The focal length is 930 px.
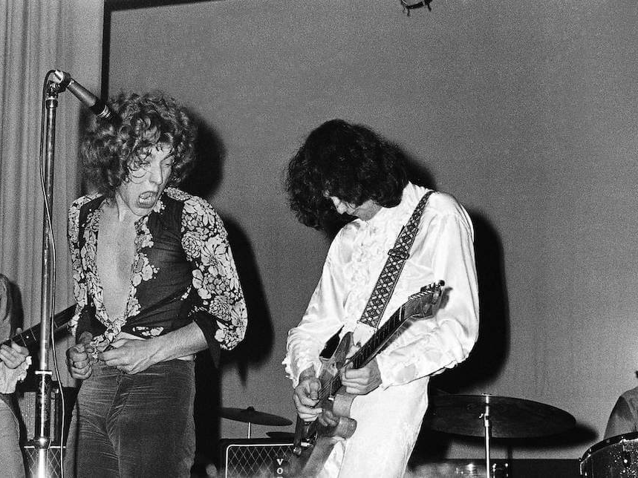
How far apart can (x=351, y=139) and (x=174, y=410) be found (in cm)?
102

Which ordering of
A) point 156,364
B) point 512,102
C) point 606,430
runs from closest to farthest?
point 156,364 → point 606,430 → point 512,102

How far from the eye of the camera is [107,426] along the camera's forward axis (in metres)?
2.48

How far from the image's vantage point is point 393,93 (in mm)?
5882

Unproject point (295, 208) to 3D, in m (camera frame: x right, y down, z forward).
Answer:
(-0.08, -0.10, 3.17)

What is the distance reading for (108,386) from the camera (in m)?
2.52

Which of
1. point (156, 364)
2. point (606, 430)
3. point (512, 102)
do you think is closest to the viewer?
point (156, 364)

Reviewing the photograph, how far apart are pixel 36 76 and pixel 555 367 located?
3.50m

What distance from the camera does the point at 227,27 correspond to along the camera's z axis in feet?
20.6

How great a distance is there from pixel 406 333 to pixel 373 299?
0.53 feet

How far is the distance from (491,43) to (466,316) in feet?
11.5

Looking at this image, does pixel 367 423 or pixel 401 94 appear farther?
pixel 401 94

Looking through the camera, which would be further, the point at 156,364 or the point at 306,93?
the point at 306,93

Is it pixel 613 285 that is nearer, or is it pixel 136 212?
pixel 136 212

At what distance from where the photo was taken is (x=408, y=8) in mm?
5918

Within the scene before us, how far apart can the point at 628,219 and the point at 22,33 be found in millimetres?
3765

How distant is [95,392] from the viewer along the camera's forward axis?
99.8 inches

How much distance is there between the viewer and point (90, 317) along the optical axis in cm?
270

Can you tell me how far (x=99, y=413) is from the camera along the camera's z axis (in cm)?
250

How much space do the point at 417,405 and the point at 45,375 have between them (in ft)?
3.28

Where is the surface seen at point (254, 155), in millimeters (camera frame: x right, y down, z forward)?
(-422, -546, 6077)

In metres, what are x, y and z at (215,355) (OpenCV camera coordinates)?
(-0.29, 0.33, 2.62)

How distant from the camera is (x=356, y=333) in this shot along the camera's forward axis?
281 cm
